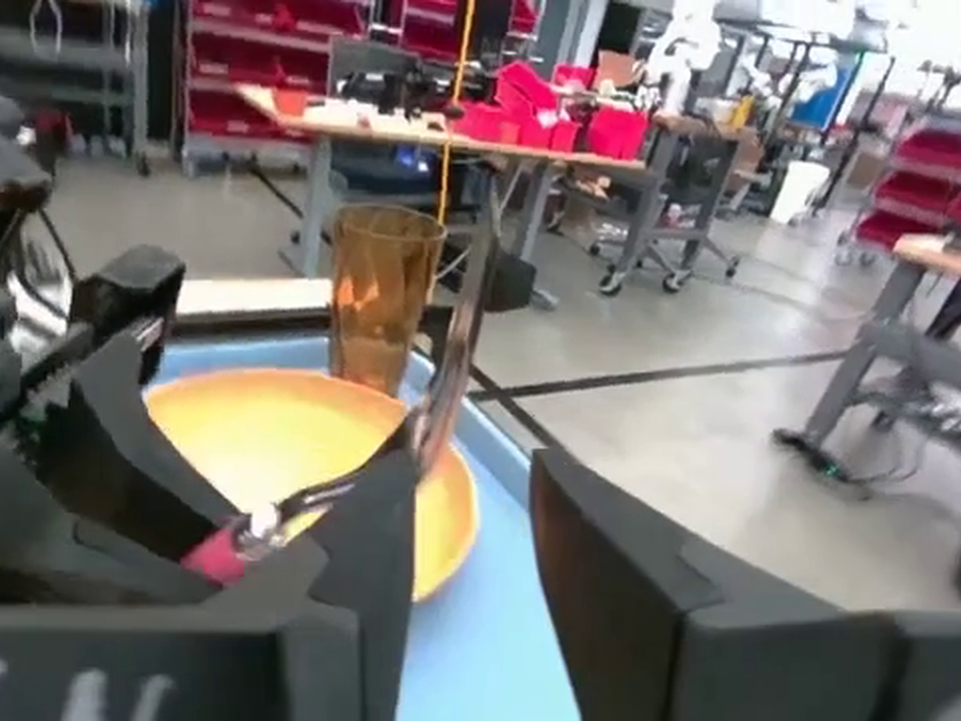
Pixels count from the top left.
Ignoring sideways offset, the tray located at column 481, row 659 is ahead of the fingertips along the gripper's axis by 177 millimetres.
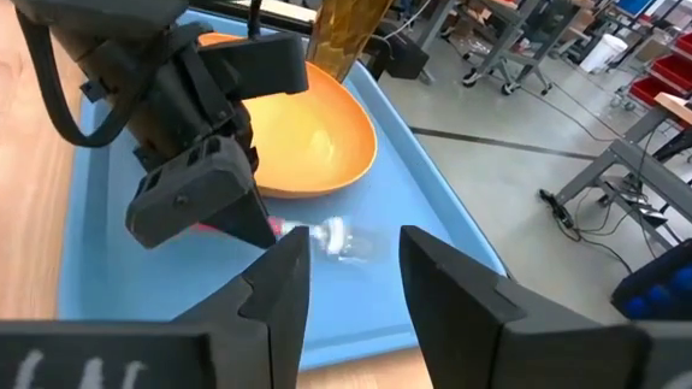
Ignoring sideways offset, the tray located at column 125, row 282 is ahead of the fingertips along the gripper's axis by 107 millimetres.
